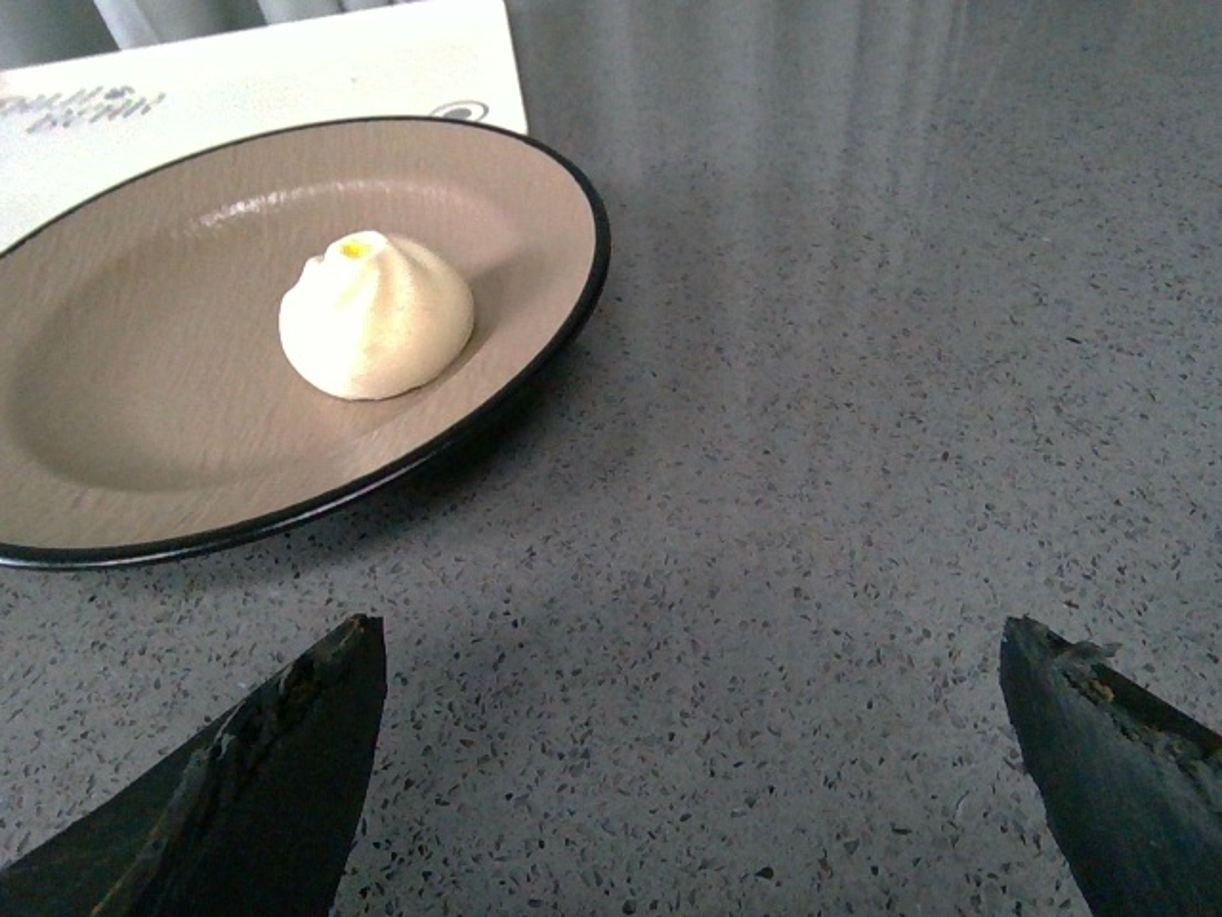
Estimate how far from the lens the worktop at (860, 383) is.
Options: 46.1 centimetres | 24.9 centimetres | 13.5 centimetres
24.9 centimetres
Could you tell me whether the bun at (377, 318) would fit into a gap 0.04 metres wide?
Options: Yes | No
No
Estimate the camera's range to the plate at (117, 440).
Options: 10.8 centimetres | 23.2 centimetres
23.2 centimetres
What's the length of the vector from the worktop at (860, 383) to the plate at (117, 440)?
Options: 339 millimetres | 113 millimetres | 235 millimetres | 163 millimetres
235 millimetres
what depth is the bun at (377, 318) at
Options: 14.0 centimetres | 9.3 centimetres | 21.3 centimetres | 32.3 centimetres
21.3 centimetres
